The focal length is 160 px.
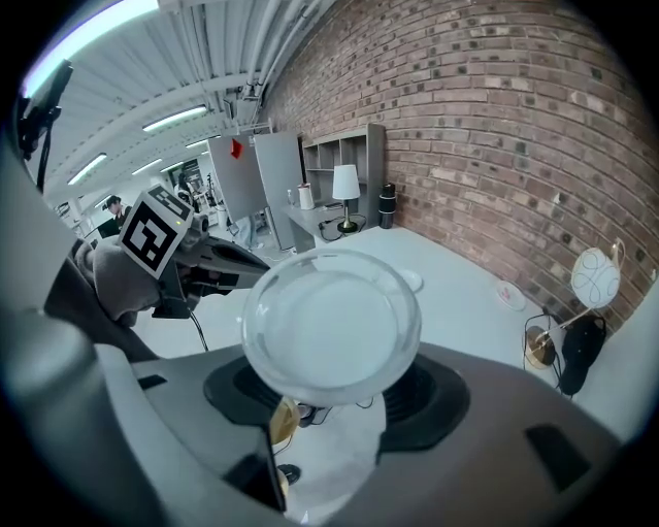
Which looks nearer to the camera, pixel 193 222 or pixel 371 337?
pixel 371 337

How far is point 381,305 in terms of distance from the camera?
2.48 inches

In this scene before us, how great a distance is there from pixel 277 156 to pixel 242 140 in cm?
41.0

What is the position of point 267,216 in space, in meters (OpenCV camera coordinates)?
(-0.747, -0.570, 1.765)

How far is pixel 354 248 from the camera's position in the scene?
2.413 feet

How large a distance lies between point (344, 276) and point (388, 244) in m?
0.73

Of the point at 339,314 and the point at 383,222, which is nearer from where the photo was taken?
the point at 339,314

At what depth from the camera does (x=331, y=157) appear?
1.13 meters

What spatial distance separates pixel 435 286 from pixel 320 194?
1412 millimetres

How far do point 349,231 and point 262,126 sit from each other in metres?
2.62

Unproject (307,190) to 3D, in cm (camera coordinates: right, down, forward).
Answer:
(-18.2, -60.9, 121.7)

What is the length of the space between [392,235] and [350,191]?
329 millimetres

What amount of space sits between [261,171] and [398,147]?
1.41m

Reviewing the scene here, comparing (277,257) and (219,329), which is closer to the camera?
(219,329)

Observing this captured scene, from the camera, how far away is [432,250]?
67.0cm

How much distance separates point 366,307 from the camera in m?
0.06

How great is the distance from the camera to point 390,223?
2.796 feet

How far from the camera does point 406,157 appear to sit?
661mm

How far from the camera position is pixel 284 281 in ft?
0.23

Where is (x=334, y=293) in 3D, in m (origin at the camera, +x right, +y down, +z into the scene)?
(0.002, 0.013, 0.066)

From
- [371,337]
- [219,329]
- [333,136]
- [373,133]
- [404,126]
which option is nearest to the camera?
[371,337]

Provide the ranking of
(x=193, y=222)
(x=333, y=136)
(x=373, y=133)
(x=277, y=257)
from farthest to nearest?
(x=277, y=257), (x=333, y=136), (x=373, y=133), (x=193, y=222)

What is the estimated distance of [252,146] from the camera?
50.28 inches
